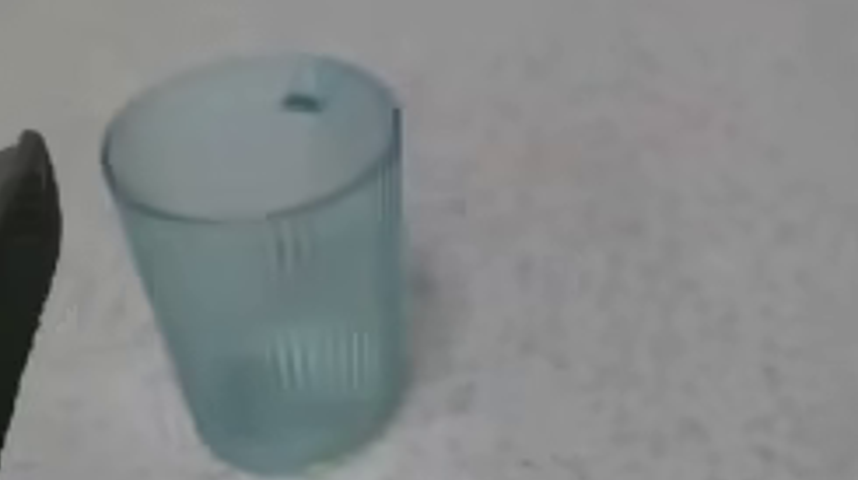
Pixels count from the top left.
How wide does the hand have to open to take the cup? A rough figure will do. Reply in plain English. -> Measured across, the cup comes to 7 cm.
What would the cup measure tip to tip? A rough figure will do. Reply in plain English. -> The maximum extent of the cup is roughly 13 cm.
